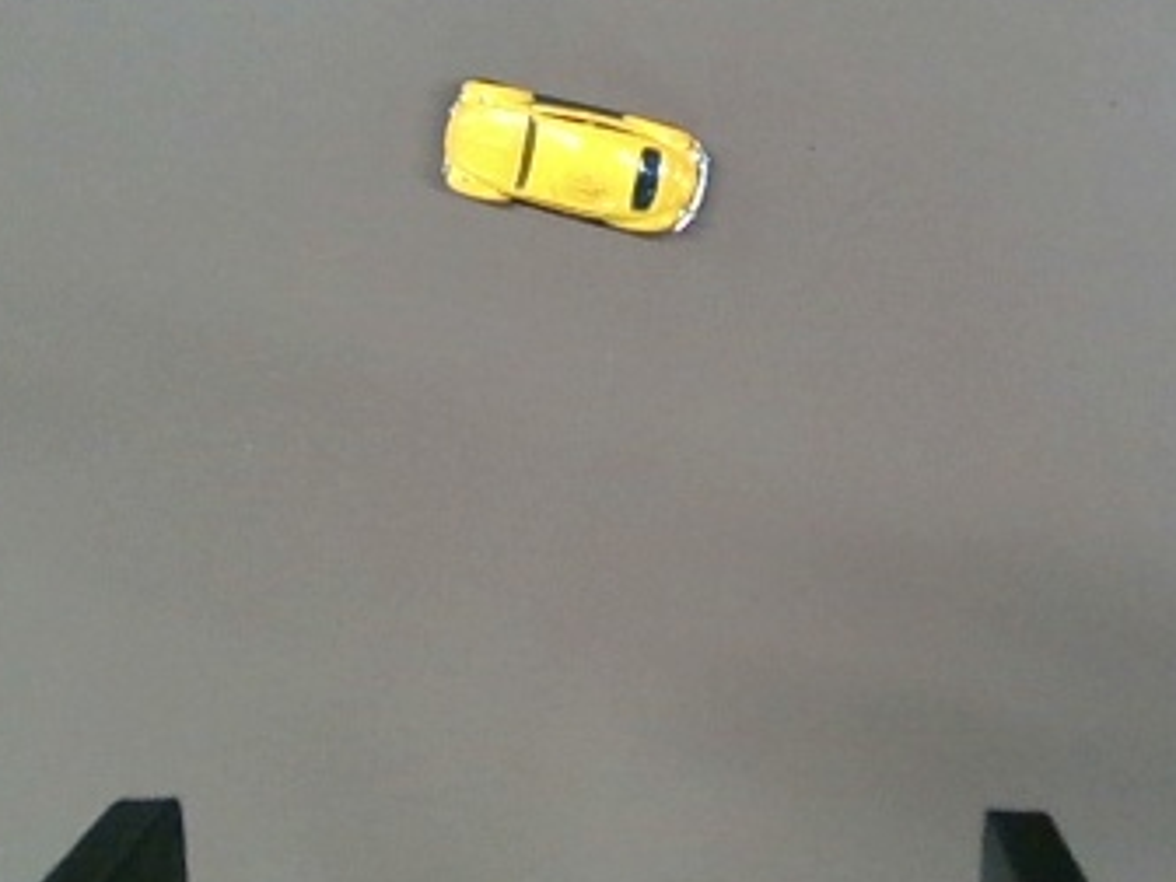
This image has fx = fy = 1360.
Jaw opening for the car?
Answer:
Around 4.4 cm
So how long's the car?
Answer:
Around 10.9 cm
